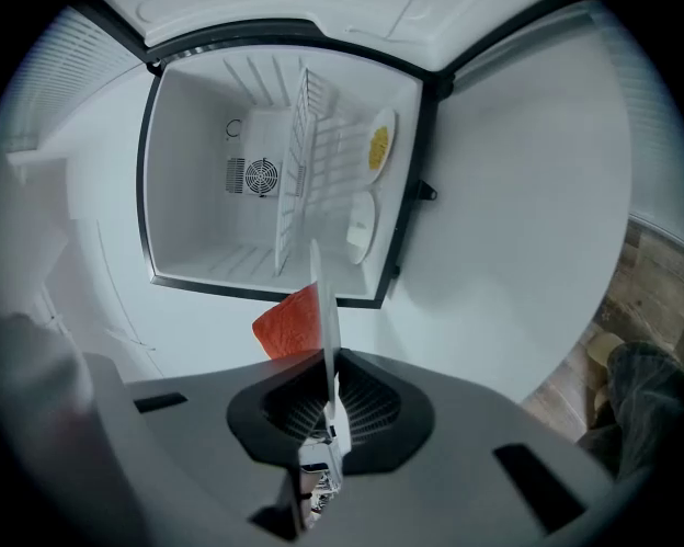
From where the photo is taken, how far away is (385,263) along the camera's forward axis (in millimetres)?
271

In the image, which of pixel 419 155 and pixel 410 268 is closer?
pixel 419 155

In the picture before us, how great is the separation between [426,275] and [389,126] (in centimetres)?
26.2

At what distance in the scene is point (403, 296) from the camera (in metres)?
0.30

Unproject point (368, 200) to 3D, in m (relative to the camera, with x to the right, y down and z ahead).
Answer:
(0.052, -0.140, 0.298)

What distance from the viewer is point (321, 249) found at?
0.45 metres

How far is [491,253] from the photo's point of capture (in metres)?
0.14

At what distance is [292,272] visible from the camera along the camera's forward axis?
12.23 inches

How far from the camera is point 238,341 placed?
29.95 inches

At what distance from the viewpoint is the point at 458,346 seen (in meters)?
0.18

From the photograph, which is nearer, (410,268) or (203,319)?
(410,268)

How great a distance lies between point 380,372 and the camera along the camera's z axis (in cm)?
7.6

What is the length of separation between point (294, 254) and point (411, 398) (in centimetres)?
37.7

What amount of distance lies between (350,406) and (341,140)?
48.1cm

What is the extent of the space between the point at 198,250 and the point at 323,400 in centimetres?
39.8

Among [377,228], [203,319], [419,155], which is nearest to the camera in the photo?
[419,155]

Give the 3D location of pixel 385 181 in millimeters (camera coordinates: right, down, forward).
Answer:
(74, -156, 255)

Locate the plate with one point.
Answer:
(322, 299)
